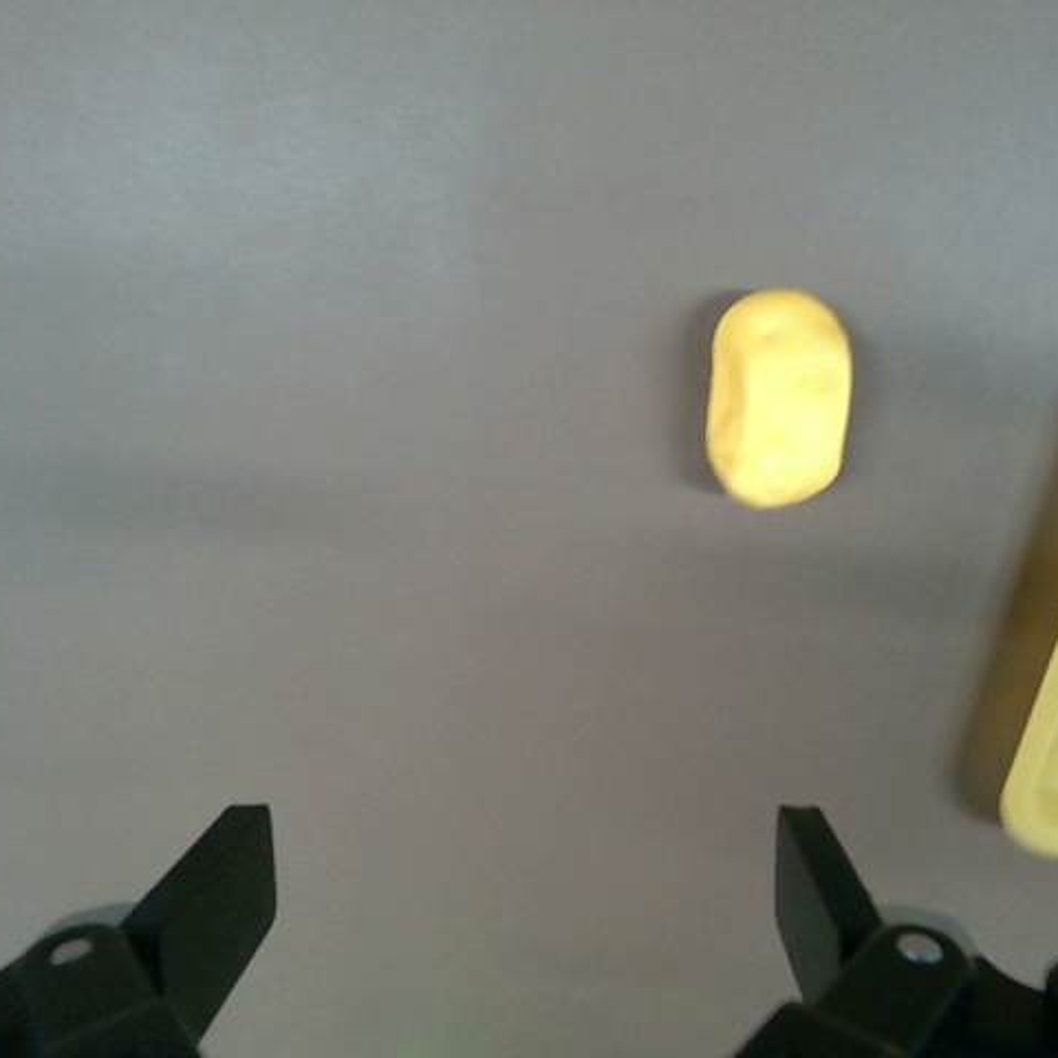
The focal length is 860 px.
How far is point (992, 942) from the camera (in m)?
0.49
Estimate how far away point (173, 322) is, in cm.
40.5
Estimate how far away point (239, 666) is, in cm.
46.2
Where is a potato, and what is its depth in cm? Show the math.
Position in the image: (781, 358)
Endpoints: (771, 505), (787, 289)
Size in pixels = √((787 − 771)² + (505 − 289)²) = 217 px
True size ≈ 9.5 cm
Distance = focal length × true size / size in pixels = 860 × 9.5 / 217 = 37.6 cm
